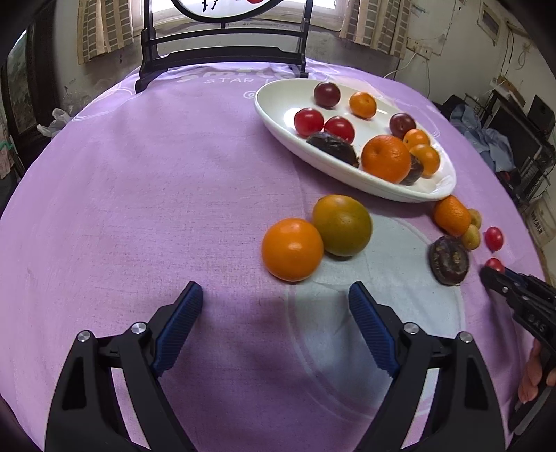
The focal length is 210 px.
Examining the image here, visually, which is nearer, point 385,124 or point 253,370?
point 253,370

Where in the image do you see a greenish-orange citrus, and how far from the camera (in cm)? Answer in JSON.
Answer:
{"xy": [342, 225], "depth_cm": 11.9}

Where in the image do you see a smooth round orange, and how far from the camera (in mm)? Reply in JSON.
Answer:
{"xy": [292, 248], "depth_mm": 109}

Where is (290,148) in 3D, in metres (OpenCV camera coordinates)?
(0.013, -0.065, 0.165)

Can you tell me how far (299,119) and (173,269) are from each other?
16.9cm

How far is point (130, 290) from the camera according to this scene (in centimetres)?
10.9

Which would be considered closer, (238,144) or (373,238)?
(373,238)

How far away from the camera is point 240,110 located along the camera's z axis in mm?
243

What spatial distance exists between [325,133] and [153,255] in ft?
0.51

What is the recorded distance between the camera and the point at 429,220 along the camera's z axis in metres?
0.17

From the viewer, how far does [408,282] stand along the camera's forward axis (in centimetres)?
13.3

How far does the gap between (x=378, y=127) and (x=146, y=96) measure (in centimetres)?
37.7

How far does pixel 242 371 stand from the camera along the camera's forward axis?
0.307 ft

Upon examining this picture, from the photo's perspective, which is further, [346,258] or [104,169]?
[104,169]

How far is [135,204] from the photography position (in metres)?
0.14

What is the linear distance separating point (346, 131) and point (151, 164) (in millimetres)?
190

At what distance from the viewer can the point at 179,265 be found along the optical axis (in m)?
0.12

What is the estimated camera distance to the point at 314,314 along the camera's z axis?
0.382ft

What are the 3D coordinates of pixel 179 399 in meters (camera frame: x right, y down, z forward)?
(-0.051, 0.092, 0.079)
